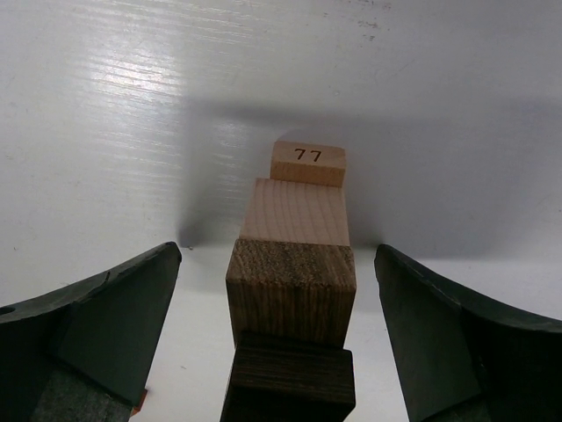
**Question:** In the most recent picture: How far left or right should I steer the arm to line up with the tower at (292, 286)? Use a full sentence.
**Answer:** The lateral shift required before the jaws line up with the tower at (292, 286) is 0.7 cm right.

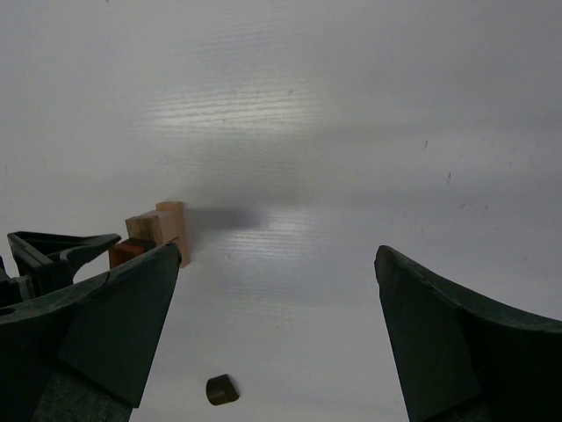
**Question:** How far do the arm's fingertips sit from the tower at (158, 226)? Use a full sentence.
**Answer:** Measured at the fingertips, my distance to the tower at (158, 226) is 22.7 cm.

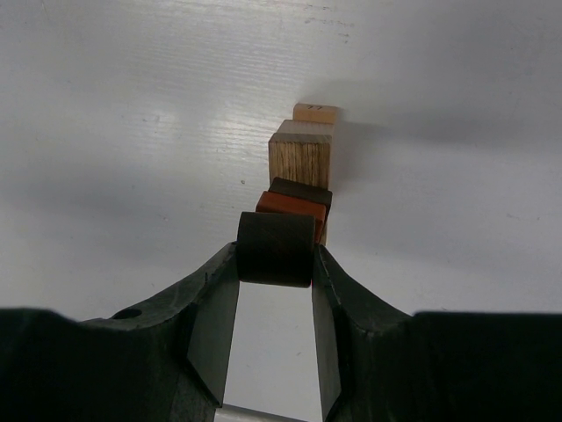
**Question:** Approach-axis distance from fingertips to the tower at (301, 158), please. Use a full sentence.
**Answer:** The fingertips would come level with the tower at (301, 158) after a forward move of 4.3 cm.

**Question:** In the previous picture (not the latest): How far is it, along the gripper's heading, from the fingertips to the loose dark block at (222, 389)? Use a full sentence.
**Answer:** In the gripper's forward direction, the gap from the tips to the loose dark block at (222, 389) measures 1.9 cm.

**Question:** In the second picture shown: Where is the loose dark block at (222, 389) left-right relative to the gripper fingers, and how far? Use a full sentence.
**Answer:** Relative to the jaws, the side-to-side position of the loose dark block at (222, 389) is 7.6 cm left.

